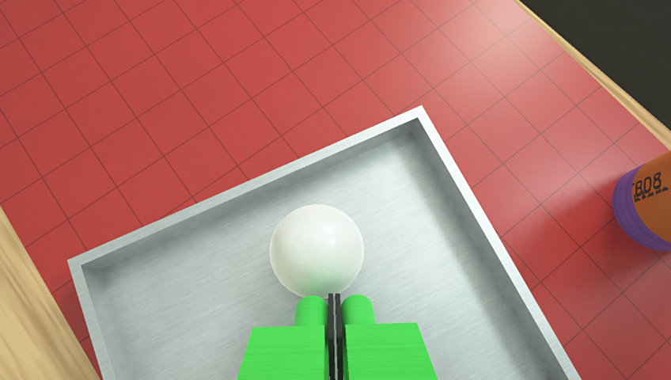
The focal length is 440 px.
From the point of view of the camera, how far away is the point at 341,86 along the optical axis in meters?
0.234

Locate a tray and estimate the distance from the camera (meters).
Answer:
(411, 269), 0.204 meters

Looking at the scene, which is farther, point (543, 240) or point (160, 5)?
point (160, 5)

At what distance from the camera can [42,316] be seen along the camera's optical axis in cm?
20.0

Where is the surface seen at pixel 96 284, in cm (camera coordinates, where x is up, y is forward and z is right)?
(-4.2, 19.3, -10.5)

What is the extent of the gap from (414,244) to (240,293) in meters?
0.084

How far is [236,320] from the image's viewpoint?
0.197 metres

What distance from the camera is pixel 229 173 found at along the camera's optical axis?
0.220 m

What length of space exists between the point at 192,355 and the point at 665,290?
0.220m

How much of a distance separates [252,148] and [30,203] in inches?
4.35

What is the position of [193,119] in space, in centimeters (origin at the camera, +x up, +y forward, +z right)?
(3.7, 22.8, -7.4)

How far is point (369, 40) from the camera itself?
0.243m

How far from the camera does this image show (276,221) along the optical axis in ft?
0.690

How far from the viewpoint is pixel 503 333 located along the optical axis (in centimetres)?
19.7

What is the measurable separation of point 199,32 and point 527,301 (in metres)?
0.214

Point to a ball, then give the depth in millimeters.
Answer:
[316,251], 167 millimeters

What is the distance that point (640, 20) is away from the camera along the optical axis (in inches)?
20.67

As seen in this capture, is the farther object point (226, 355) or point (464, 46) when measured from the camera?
point (464, 46)
